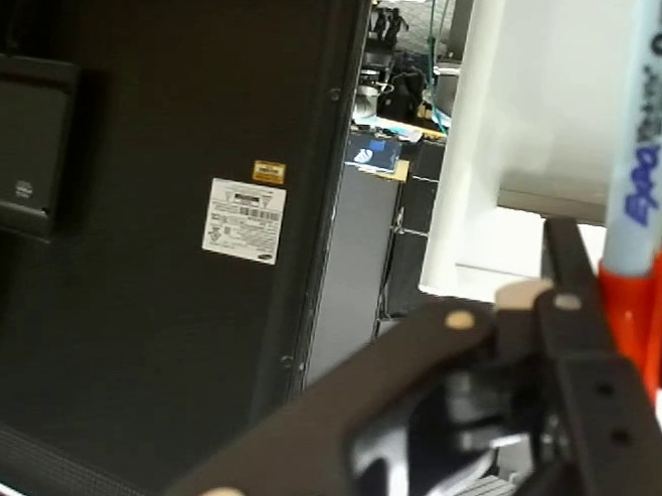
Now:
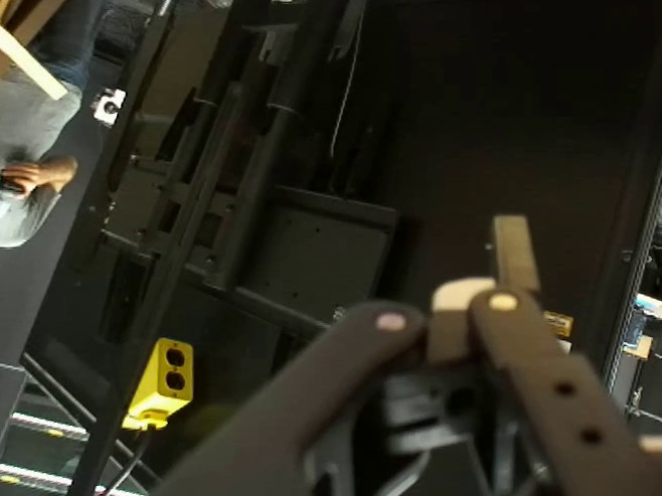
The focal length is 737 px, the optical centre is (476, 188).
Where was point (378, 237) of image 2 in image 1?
[57, 98]
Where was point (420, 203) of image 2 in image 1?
[103, 55]
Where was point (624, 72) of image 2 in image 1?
out of view
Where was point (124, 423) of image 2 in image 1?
out of view
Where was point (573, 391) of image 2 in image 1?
on the gripper
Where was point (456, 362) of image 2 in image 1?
on the gripper
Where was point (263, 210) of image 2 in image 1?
out of view
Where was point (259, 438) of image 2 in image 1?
on the gripper
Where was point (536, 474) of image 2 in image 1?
on the gripper
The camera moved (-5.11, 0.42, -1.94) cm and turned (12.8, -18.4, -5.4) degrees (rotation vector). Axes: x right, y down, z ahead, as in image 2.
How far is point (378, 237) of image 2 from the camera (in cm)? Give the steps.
Same point in image 1: (57, 98)
Lens distortion: small
With the camera's turn undone = (57, 98) rotated by (-12.8, 18.4, 5.4) degrees = (333, 241)
Parallax in x = 333 - 378 = -45 px
Pixels from centre = 333 - 476 = -143 px
Depth = (focal length · move right - pixels from centre · move ahead) / parallax = (737 · (-5.11) - (-143) · (-1.94)) / (-45) = (-3766.07 - 277.42) / (-45) = -4043.49 / (-45) = 89.9 cm
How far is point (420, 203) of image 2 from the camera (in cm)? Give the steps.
Same point in image 1: (103, 55)
Lens distortion: small
With the camera's turn undone = (103, 55) rotated by (-12.8, 18.4, 5.4) degrees = (376, 207)
Parallax in x = 376 - 420 = -44 px
Pixels from centre = 376 - 476 = -100 px
Depth = (focal length · move right - pixels from centre · move ahead) / parallax = (737 · (-5.11) - (-100) · (-1.94)) / (-44) = (-3766.07 - 194) / (-44) = -3960.07 / (-44) = 90.0 cm
